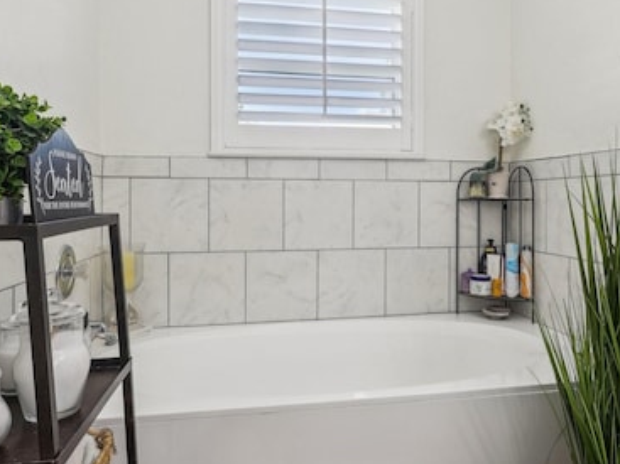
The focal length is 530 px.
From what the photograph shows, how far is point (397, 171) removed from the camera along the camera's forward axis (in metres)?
2.39

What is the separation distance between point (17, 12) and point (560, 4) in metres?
1.93

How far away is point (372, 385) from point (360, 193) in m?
0.83

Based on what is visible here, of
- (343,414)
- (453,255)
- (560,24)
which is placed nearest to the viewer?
(343,414)

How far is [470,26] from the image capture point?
95.0 inches

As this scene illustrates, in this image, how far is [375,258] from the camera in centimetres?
240

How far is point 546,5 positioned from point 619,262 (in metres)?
1.46

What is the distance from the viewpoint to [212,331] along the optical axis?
2.22 m

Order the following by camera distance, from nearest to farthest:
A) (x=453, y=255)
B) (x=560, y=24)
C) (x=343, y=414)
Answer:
(x=343, y=414) < (x=560, y=24) < (x=453, y=255)

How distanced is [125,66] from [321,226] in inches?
41.2

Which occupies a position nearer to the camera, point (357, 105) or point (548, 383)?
point (548, 383)

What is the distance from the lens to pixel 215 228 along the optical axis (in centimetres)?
230

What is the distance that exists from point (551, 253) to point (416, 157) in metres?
0.72

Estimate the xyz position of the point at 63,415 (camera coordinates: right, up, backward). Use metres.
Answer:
(-0.37, -0.28, -0.87)

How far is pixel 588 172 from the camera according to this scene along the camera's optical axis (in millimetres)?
1915

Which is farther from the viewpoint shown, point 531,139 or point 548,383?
point 531,139

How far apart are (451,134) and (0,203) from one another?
2014 millimetres

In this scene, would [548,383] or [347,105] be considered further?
[347,105]

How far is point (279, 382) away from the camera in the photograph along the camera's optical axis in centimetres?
224

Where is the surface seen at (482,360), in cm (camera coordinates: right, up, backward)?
(71, -52, -215)

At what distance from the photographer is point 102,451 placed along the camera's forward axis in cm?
107

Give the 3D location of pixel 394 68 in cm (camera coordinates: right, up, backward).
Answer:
(39, 74, -235)

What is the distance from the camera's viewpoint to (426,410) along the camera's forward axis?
1463 millimetres
